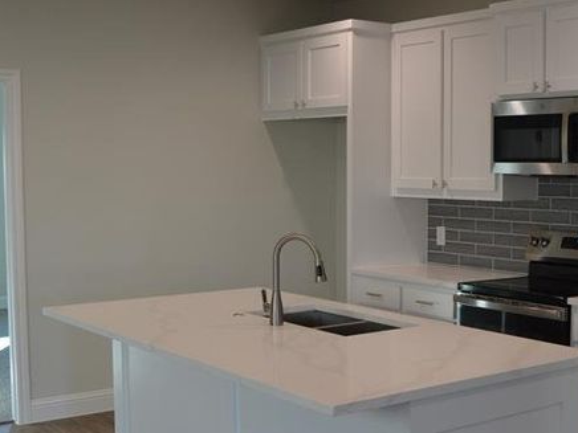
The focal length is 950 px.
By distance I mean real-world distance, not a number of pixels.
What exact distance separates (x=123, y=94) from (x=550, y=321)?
2.95 metres

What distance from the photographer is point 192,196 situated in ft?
20.0

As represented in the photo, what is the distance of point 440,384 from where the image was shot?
2.59 metres

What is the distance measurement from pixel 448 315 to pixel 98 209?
2.20 m

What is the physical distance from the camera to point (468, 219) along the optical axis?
18.5ft

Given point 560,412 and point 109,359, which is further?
point 109,359

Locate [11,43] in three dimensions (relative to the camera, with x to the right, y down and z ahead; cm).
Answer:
(-153, -96, 548)

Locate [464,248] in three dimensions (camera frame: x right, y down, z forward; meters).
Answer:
(1.06, 0.19, 5.66)

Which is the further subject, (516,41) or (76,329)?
(76,329)

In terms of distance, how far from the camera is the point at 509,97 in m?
4.79

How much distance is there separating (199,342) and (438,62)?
2647mm

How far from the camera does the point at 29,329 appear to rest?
18.2ft

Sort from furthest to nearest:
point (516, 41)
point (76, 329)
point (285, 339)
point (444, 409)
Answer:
1. point (76, 329)
2. point (516, 41)
3. point (285, 339)
4. point (444, 409)

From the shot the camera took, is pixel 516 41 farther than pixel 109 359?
No

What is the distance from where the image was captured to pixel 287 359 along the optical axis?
296 cm

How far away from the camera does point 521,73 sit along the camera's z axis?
471 cm

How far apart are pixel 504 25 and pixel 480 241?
1.36 meters

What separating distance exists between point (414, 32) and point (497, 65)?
76 cm

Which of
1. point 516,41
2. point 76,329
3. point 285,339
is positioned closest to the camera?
point 285,339

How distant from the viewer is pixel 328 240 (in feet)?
21.8

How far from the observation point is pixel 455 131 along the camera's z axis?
17.1 ft

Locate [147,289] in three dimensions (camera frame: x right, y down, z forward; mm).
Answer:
(-862, 451, 5950)

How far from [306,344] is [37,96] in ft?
9.82
